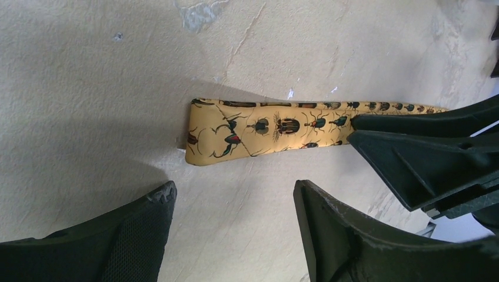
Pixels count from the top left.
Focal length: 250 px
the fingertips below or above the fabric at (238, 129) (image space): below
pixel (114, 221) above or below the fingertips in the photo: below
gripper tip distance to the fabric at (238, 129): 3.3 cm
